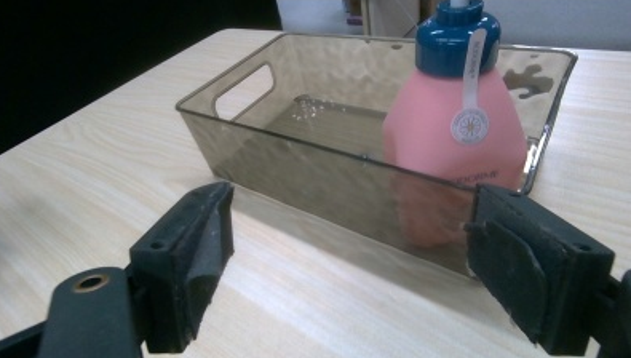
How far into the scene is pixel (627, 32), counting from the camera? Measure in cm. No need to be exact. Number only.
160
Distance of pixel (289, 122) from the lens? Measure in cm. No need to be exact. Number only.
38
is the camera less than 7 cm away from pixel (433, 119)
No.
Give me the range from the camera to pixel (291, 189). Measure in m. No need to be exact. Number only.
0.26
